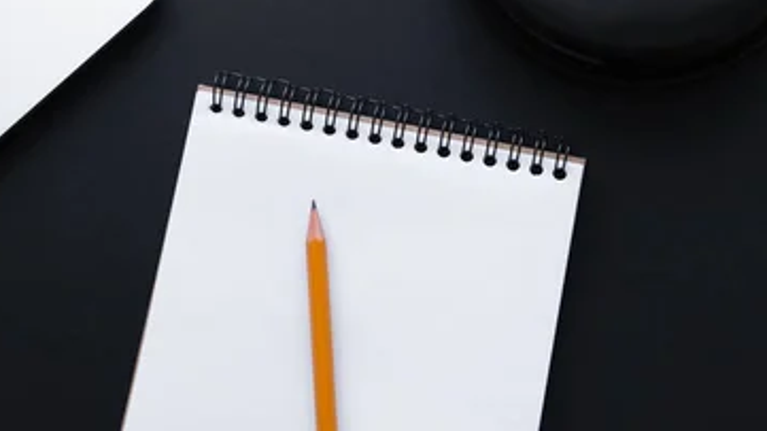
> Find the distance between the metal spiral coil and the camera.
approximately 883 millimetres
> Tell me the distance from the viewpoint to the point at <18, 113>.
approximately 877 millimetres
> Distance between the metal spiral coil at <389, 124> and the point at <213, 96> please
approximately 68 millimetres
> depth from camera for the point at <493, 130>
approximately 885 millimetres
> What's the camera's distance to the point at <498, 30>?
approximately 893 millimetres
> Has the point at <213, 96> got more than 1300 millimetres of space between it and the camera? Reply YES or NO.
NO
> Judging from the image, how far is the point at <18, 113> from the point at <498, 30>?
approximately 185 millimetres
